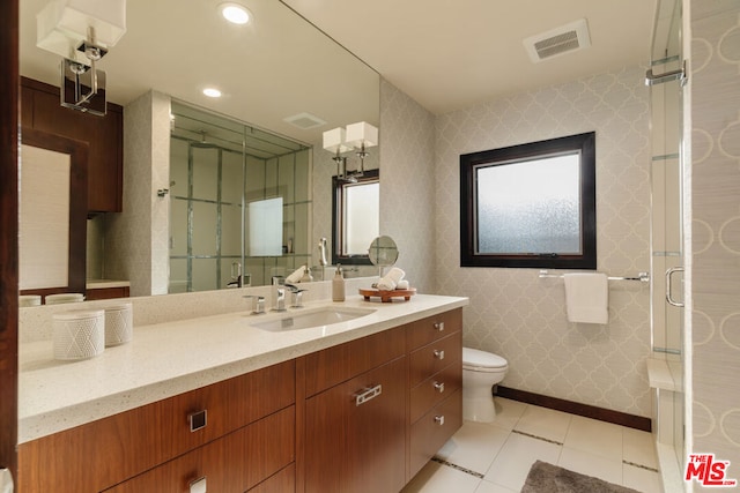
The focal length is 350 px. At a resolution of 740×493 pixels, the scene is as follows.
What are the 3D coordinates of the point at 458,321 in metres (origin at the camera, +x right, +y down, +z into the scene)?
(0.53, 0.45, 2.10)

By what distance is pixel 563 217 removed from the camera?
258 cm

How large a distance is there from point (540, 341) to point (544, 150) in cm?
142

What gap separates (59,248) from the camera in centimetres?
108

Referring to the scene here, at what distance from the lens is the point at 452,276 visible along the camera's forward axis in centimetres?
301

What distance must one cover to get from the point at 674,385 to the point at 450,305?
3.66 ft

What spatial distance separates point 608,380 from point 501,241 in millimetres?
1192

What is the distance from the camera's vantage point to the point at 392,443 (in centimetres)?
147

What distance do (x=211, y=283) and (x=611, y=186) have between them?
8.32ft

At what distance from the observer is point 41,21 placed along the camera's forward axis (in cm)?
101

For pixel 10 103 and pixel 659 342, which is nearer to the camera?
pixel 10 103

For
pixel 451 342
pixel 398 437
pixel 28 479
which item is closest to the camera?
pixel 28 479

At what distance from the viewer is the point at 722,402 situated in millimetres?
868

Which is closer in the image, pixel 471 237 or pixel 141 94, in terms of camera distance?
pixel 141 94

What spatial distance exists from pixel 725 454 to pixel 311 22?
2.37 meters

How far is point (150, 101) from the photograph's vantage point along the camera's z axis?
1.30 meters

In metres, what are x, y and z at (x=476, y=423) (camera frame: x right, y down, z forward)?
(0.73, 1.20, 2.38)

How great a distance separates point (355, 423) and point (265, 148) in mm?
1302

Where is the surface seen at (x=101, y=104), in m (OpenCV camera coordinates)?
(-0.89, -0.47, 1.16)

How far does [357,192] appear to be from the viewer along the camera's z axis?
91.1 inches

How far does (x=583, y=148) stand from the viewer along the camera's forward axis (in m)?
2.47

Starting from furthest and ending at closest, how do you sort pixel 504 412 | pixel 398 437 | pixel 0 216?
pixel 504 412
pixel 398 437
pixel 0 216

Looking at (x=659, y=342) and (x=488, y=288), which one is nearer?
(x=659, y=342)
